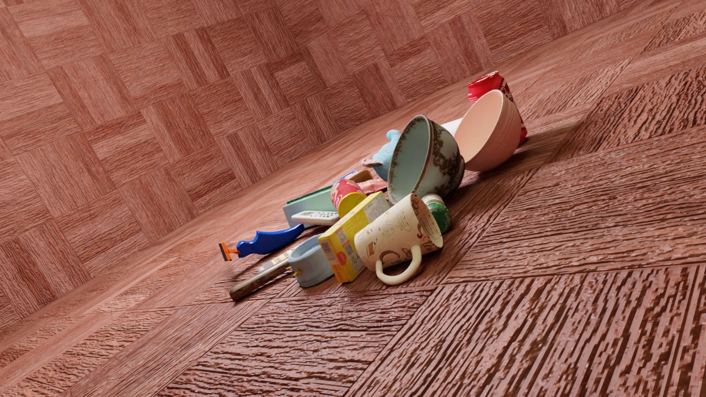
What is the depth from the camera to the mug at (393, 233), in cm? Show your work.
Edge pixels: (367, 267), (434, 217)
Actual size across the view ≈ 11.0 cm
Apparent size = √((434 − 367)² + (267 − 217)²) = 84 px
Focal length ≈ 510 px
Distance = focal length × actual size / apparent size = 510 × 11.0 / 84 = 66.8 cm
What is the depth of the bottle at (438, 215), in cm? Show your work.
Edge pixels: (427, 194), (448, 230)
Actual size across the view ≈ 6.2 cm
Apparent size = √((448 − 427)² + (230 − 194)²) = 42 px
Distance = focal length × actual size / apparent size = 510 × 6.2 / 42 = 75.3 cm
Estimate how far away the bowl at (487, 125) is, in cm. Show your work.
Edge pixels: (487, 92), (487, 170)
Actual size across the view ≈ 13.9 cm
Apparent size = 170 − 92 = 78 px
Distance = focal length × actual size / apparent size = 510 × 13.9 / 78 = 90.9 cm
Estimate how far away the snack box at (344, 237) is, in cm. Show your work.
Edge pixels: (326, 259), (390, 206)
Actual size across the view ≈ 12.3 cm
Apparent size = √((390 − 326)² + (259 − 206)²) = 83 px
Distance = focal length × actual size / apparent size = 510 × 12.3 / 83 = 75.6 cm
